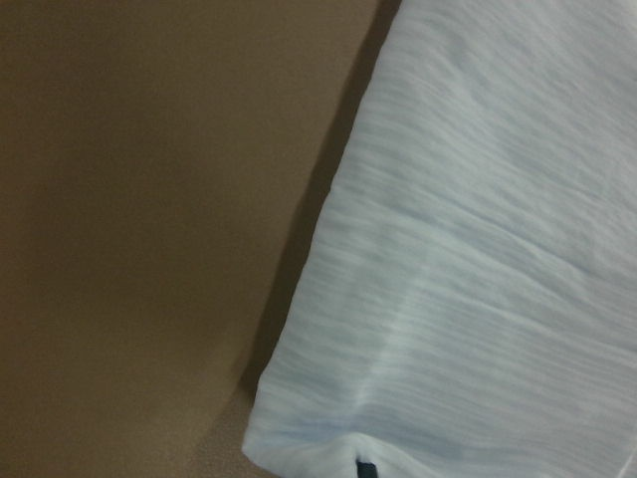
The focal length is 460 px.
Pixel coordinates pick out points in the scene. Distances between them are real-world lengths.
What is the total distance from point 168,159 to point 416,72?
92 millimetres

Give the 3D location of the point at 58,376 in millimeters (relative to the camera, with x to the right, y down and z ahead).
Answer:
(-83, 43, 148)

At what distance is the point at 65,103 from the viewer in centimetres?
14.2

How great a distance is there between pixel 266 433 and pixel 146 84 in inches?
4.89

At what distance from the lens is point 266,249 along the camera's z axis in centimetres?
16.2

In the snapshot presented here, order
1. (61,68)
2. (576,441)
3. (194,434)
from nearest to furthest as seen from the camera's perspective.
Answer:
1. (61,68)
2. (194,434)
3. (576,441)

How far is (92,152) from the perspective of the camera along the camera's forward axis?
14.5 centimetres

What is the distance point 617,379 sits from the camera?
20.6 centimetres

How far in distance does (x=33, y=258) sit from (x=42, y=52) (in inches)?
2.47

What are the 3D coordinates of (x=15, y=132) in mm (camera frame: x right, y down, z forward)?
(-91, -33, 139)

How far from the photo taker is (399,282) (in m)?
0.172

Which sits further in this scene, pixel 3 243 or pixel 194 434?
pixel 194 434

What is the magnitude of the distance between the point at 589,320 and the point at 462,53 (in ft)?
0.409

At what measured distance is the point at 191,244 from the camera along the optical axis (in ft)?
0.508

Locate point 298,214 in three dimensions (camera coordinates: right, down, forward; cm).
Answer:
(-0.7, -1.0, 16.4)

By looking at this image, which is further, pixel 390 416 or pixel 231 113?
pixel 390 416

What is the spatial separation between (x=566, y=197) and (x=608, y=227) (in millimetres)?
26

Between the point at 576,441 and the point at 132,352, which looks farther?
the point at 576,441

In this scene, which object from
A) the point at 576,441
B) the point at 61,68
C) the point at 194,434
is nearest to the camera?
the point at 61,68

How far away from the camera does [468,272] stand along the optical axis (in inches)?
7.08

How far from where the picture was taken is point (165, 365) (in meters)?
0.156

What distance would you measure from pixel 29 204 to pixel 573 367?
21.6cm

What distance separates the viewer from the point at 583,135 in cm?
19.0
